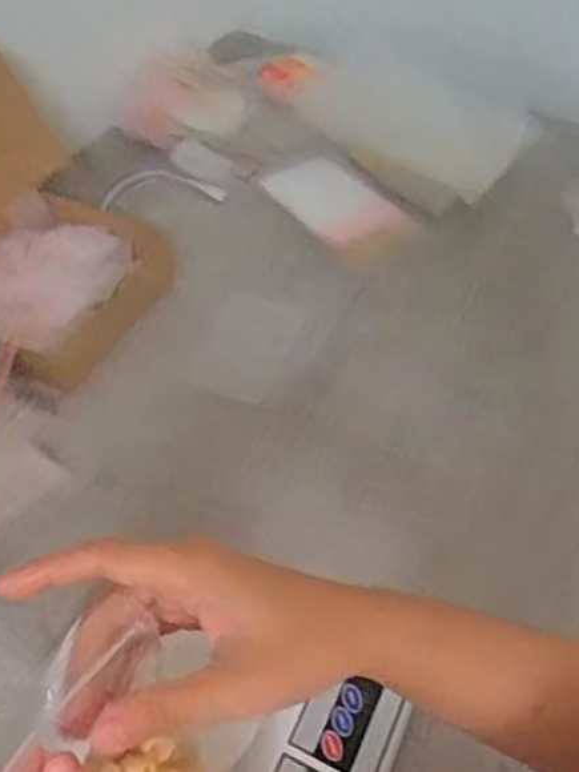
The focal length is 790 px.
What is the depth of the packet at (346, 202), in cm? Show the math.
Opposite edges: (257, 181), (416, 222)
True span ≈ 16.8 cm
Span in the image = √((416 - 257)² + (222 - 181)²) = 164 px
Distance = focal length · true span / span in the image = 790 · 16.8 / 164 = 80.9 cm
